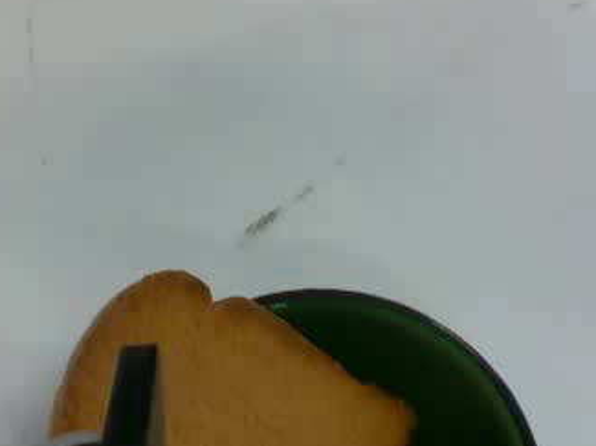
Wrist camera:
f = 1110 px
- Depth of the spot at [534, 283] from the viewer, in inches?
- 19.9 in.
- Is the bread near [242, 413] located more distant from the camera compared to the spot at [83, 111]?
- No.
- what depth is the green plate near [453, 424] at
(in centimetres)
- 43.1 cm.
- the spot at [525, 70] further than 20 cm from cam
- Yes.
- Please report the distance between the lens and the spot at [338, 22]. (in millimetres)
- 596 mm.
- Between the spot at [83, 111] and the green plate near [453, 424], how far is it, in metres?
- 0.257 m.
